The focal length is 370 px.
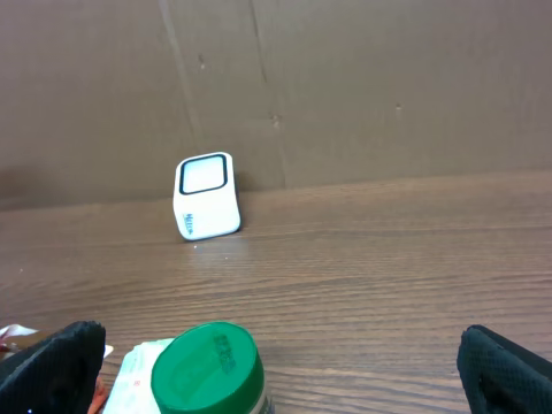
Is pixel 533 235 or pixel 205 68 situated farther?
pixel 205 68

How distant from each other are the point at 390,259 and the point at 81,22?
608mm

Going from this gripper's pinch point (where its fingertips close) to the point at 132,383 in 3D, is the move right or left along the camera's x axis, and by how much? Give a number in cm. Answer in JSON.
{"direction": "left", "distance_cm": 11.6}

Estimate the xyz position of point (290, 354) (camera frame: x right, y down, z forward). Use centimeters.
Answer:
(1.3, 12.9, 32.5)

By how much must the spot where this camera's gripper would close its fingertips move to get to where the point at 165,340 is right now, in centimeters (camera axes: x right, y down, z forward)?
(-10.3, 8.8, 24.8)

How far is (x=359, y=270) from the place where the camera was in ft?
1.358

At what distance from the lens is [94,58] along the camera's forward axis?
2.083 ft

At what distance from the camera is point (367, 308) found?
35.8 centimetres

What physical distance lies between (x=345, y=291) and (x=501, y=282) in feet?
0.492

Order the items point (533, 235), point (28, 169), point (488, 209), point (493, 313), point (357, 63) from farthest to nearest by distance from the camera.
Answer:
point (28, 169)
point (357, 63)
point (488, 209)
point (533, 235)
point (493, 313)

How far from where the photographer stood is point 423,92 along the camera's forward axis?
54.2cm

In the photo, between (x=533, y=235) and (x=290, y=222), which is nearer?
(x=533, y=235)

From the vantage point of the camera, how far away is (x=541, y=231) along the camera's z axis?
0.415m

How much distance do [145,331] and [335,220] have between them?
28.0 cm

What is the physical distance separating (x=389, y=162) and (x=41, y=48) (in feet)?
2.062

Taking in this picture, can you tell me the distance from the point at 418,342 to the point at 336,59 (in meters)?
0.409

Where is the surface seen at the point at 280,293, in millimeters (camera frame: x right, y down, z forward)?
(4, 93, 402)

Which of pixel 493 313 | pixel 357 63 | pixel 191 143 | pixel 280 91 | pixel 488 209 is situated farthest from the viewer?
pixel 191 143

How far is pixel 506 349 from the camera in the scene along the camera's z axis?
3.00 inches

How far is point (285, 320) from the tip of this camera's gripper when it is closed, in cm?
28.0

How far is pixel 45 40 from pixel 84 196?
11.78 inches

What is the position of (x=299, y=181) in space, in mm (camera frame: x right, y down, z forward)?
(41, -45, 653)

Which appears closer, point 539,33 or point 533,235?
point 533,235

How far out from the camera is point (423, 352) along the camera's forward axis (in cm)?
30.2

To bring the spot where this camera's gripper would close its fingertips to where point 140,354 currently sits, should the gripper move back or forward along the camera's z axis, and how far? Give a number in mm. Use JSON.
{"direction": "forward", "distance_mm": 229}

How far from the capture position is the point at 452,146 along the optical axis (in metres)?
0.567

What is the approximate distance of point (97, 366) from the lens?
0.095 m
